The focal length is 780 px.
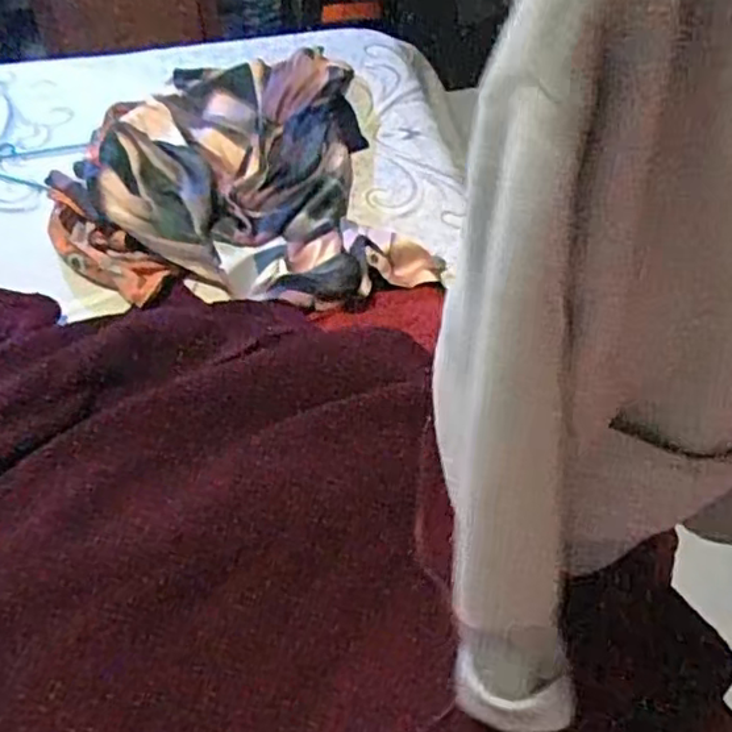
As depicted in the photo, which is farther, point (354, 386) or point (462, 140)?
point (462, 140)

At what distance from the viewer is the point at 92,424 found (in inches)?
27.38

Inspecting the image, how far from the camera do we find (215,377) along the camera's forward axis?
71.7cm

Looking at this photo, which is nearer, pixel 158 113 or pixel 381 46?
pixel 158 113

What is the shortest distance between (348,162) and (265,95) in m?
0.175

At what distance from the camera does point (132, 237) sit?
92.9 centimetres

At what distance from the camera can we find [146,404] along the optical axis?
0.703 metres

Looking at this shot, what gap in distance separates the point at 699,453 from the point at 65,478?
527 millimetres

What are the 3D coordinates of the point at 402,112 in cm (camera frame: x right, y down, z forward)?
(5.4, -37.7, 115.5)

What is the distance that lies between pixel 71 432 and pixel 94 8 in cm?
132.4

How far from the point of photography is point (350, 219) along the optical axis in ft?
3.316

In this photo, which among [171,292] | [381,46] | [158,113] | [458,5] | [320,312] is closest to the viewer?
[320,312]

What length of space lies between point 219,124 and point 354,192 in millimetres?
212

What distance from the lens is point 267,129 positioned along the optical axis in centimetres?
106.4

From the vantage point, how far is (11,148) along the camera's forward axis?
3.540ft

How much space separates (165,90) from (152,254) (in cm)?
36.0

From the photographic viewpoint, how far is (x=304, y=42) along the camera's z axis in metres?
1.227

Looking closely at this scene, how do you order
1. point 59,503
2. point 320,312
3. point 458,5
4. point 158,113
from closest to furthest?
1. point 59,503
2. point 320,312
3. point 158,113
4. point 458,5

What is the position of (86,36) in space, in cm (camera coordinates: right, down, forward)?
(-61.9, -73.0, 171.6)

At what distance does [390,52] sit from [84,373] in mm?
778

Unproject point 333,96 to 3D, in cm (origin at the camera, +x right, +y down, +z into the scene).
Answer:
(-4.7, -39.5, 113.9)

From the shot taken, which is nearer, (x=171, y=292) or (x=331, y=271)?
(x=331, y=271)

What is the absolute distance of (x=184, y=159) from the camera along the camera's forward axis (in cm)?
100.6
